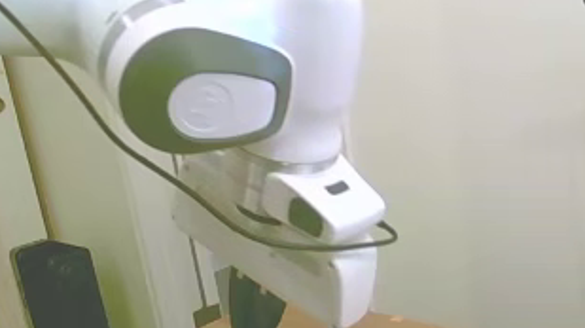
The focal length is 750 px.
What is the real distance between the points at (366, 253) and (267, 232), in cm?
8.7
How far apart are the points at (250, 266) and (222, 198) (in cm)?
6.1
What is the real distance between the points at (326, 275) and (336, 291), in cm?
1.5
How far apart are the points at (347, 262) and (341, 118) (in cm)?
10.5
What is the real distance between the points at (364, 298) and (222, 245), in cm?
13.7
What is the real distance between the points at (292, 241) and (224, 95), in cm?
15.2
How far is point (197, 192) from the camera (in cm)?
63.1
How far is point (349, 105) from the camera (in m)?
0.544
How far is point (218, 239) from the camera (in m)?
0.631
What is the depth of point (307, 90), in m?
0.511
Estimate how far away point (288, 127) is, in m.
0.524
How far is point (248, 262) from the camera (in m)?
0.616
